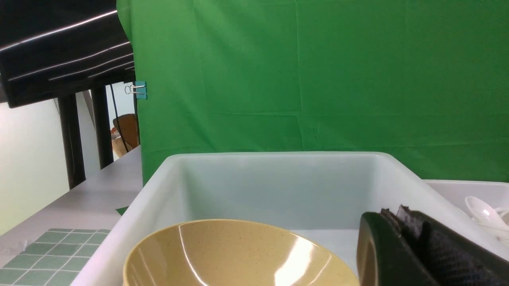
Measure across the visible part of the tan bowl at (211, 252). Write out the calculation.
Real size ≈ 21.2 cm
Edge pixels: (130, 252), (330, 252)
Apparent size = 330 − 130 = 200 px
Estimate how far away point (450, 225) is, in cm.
39.5
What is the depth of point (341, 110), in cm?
66.6
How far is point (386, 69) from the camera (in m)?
0.64
